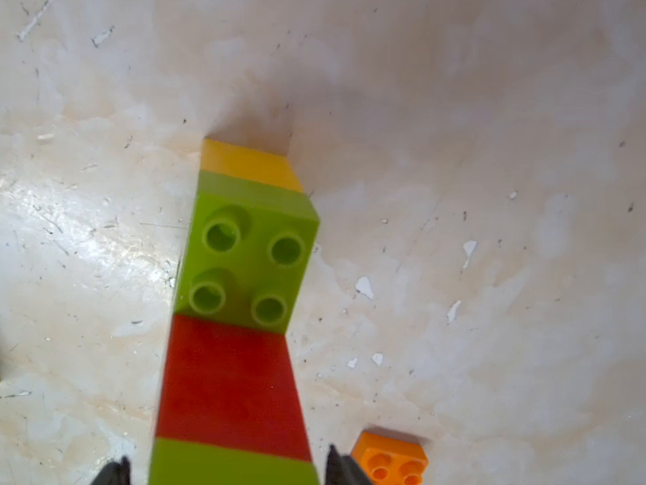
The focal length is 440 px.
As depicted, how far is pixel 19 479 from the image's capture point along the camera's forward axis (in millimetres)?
193

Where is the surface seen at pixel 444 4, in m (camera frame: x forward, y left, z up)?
(0.155, -0.037, 0.073)

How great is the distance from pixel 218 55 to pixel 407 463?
0.621 ft

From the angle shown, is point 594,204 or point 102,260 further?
point 594,204

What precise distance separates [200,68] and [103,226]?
0.066 meters

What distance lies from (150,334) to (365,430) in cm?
11.3

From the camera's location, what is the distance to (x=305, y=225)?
112 mm

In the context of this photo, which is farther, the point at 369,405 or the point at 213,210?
the point at 369,405

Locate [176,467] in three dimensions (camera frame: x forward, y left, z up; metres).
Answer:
(0.077, 0.027, -0.038)

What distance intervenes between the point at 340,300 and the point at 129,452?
12.4 cm

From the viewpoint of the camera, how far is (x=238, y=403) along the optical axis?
9.5 centimetres

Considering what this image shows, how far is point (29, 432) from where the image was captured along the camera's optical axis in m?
0.184

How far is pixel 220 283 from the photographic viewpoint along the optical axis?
10.9 cm

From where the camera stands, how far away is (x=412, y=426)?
8.99 inches

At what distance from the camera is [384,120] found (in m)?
0.165

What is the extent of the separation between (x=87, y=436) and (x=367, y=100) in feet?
0.609

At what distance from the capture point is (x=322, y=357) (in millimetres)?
201

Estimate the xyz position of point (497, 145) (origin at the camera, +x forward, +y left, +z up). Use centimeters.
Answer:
(18.0, -6.1, 3.3)

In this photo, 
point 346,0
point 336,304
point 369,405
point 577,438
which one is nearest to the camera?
point 346,0

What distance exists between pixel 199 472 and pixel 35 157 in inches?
4.81

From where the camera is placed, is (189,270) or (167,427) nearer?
(167,427)

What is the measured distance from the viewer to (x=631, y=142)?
0.191 m

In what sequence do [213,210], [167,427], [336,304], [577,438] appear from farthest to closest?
[577,438] > [336,304] > [213,210] > [167,427]
